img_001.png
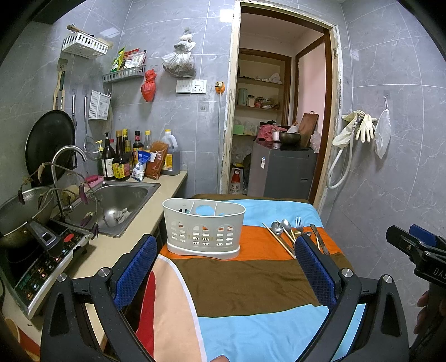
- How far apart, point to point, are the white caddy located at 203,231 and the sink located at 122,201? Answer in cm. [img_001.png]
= 63.7
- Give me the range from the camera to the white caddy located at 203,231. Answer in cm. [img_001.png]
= 36.4
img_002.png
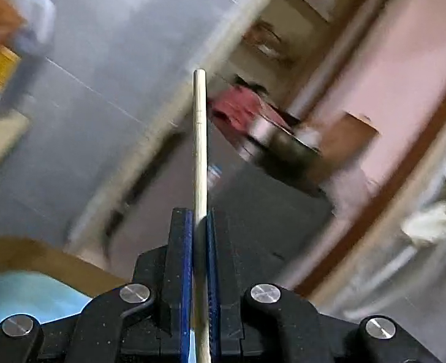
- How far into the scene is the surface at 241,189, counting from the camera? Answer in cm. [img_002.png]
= 124.9
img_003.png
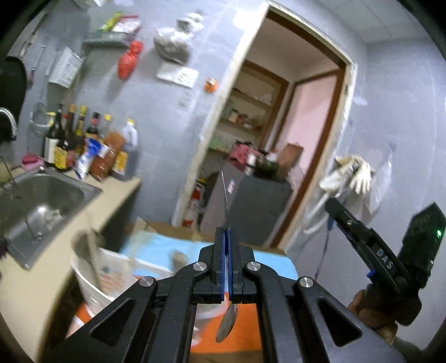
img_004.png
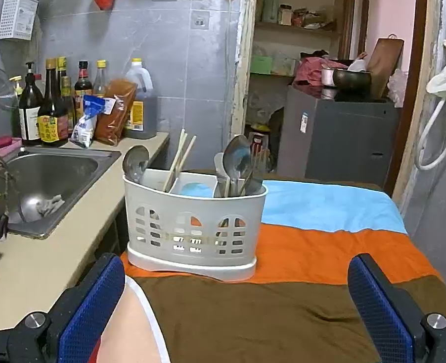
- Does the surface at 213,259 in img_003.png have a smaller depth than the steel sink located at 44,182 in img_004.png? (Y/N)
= Y
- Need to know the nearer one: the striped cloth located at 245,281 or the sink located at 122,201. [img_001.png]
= striped cloth
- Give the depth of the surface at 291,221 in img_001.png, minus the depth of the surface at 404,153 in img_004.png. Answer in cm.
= -50.4
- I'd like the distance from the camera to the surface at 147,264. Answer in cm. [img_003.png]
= 19.3
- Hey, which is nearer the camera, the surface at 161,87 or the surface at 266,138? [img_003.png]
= surface at 161,87
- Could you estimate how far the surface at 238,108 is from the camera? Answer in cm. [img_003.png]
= 198.5
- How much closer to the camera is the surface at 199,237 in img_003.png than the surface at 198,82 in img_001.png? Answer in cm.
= 34.6
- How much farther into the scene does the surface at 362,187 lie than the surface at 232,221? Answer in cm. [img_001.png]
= 43.5
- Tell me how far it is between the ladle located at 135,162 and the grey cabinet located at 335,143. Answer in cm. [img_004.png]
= 120.8
